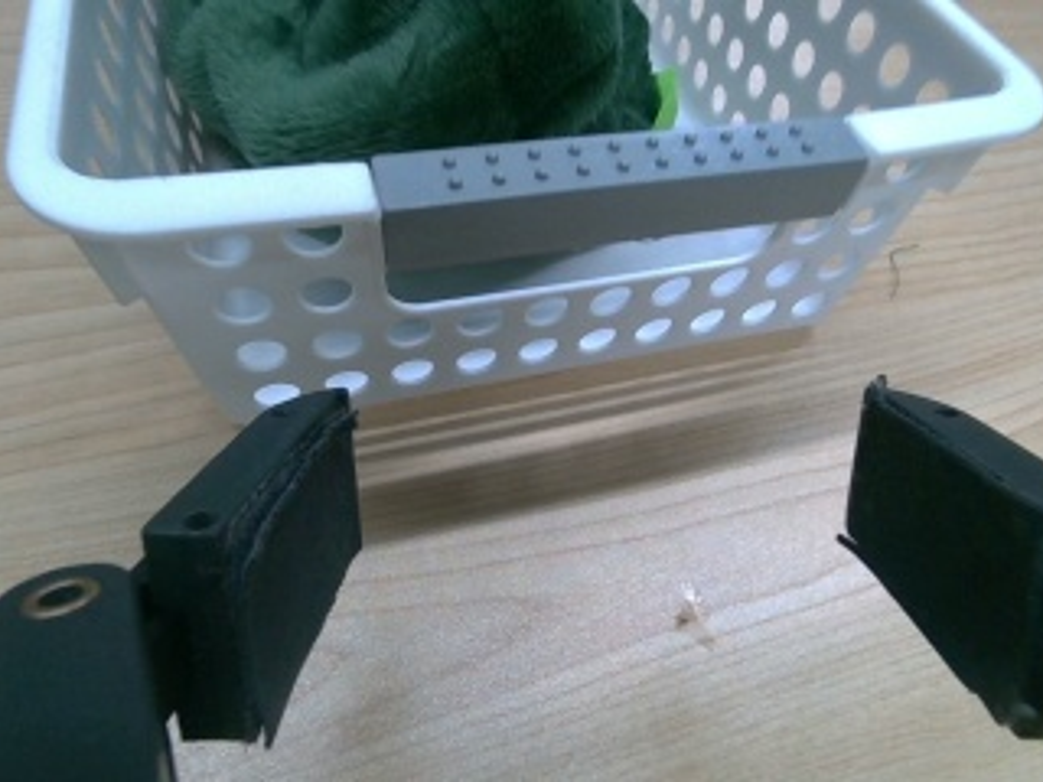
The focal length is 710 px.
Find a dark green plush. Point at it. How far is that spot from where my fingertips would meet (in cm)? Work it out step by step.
Where the fingertips would meet: pixel (592, 438), depth ≈ 11.4 cm
Dark green plush: pixel (317, 79), depth ≈ 13.5 cm
Ahead = object depth - fingertip depth = 13.5 - 11.4 = 2.1 cm
Right of the fingertips ≈ -5.1 cm
Down from the fingertips ≈ -6.7 cm
Straight-line distance = sqrt(ahead^2 + right^2 + down^2) = sqrt(2.1^2 + (-5.1)^2 + (-6.7)^2) = 8.7 cm
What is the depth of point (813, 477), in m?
0.167
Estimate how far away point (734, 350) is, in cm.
18.7
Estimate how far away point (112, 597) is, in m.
0.061
